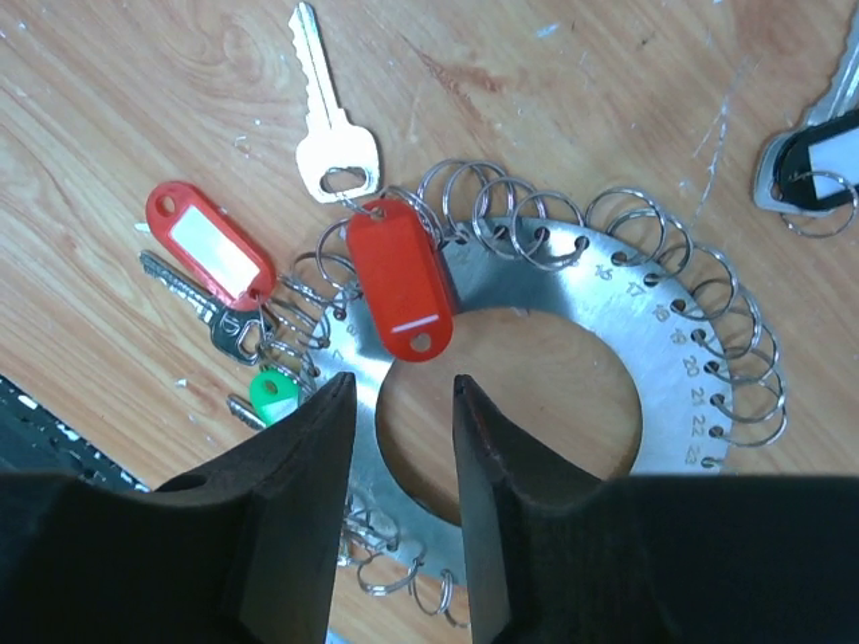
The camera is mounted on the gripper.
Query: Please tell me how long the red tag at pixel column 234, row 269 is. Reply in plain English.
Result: It's about 4.9 centimeters long.
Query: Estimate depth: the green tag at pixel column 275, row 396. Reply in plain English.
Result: 18.2 centimeters, roughly.
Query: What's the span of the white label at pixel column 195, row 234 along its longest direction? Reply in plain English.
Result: Approximately 3.0 centimeters.
